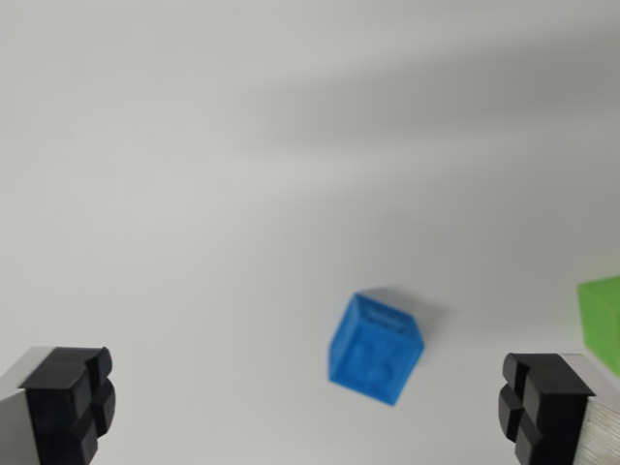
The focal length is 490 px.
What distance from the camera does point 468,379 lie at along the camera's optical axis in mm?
412

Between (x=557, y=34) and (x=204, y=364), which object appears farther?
(x=204, y=364)

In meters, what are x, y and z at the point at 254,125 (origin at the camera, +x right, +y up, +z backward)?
(-0.048, 0.082, -0.370)

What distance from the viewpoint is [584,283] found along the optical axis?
1.262ft

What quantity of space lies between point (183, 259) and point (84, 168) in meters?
0.103

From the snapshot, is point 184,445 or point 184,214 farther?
point 184,445

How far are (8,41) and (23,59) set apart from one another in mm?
17

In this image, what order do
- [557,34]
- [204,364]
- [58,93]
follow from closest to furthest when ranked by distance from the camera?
[557,34], [58,93], [204,364]

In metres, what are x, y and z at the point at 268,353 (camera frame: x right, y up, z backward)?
(-0.041, -0.100, -0.414)

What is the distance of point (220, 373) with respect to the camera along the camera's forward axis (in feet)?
1.380

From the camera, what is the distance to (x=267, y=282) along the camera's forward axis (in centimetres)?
39.9

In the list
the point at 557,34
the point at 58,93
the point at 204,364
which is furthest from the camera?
the point at 204,364

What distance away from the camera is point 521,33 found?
34.7 centimetres

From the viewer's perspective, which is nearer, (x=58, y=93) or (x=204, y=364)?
(x=58, y=93)

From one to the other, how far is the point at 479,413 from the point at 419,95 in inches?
10.53

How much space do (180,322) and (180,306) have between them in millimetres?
14

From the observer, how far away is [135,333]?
415 mm

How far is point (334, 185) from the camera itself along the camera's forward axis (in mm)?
378

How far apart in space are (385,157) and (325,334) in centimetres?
15.3

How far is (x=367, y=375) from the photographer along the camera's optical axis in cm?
36.5

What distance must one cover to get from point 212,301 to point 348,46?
22.5 centimetres

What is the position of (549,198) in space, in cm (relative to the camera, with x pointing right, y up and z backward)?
(17.5, 2.7, -37.3)

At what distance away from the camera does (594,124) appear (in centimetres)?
35.9
